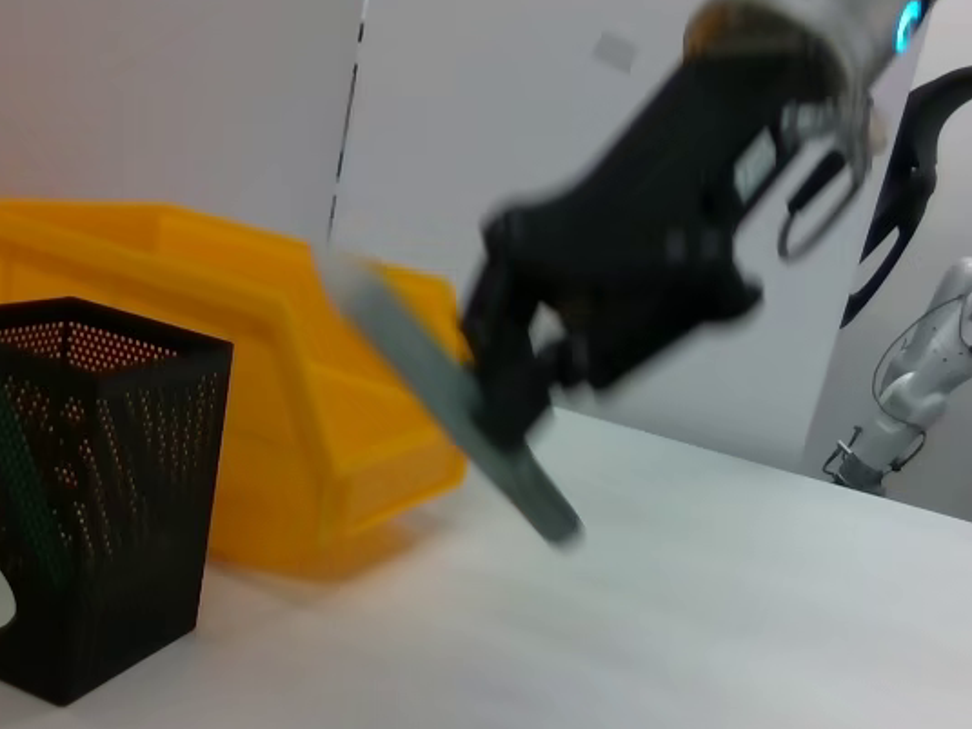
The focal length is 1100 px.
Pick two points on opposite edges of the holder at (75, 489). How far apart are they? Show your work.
Real size ≈ 14.0 cm
Edges: (34, 695), (78, 300)
Size in pixels = √((78 - 34)² + (695 - 300)²) = 397 px
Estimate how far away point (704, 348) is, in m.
0.830
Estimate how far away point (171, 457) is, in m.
0.365
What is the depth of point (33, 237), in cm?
47.5
